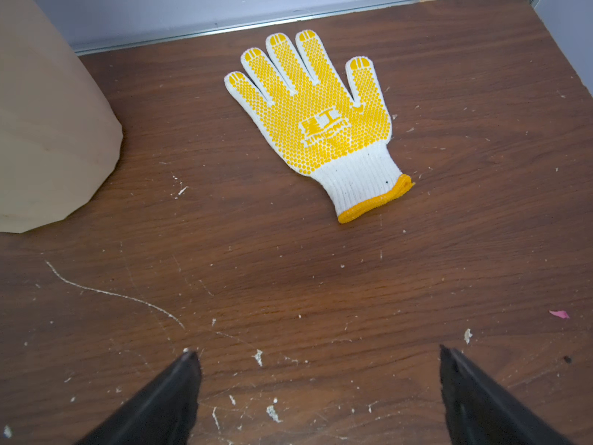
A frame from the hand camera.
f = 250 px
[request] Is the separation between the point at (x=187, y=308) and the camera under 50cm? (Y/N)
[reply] Y.
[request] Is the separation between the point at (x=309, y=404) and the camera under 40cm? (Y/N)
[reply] Y.
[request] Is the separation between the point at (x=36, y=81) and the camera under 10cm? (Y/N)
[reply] N.
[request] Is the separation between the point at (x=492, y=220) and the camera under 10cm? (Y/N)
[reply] N.
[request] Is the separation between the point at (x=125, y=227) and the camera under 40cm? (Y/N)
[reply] Y.
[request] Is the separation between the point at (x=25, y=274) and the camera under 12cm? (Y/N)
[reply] N.
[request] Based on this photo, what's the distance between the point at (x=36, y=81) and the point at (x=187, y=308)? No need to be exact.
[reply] Around 17cm.
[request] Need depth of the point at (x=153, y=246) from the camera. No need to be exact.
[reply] Around 23cm.
